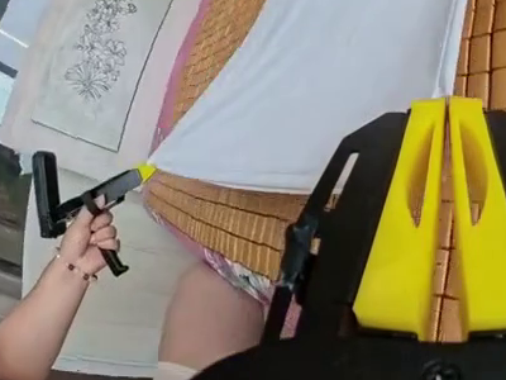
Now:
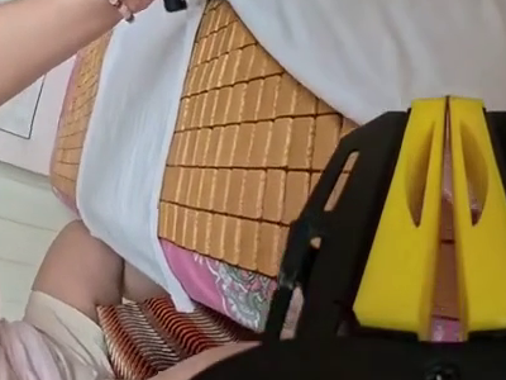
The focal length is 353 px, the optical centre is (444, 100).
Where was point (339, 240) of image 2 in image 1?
on the gripper
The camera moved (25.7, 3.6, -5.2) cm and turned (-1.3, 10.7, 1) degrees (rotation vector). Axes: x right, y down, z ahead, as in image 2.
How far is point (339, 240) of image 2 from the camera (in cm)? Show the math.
Match in image 1: it moves with the camera, so can't triangulate
Depth by eye: about 7.0 cm
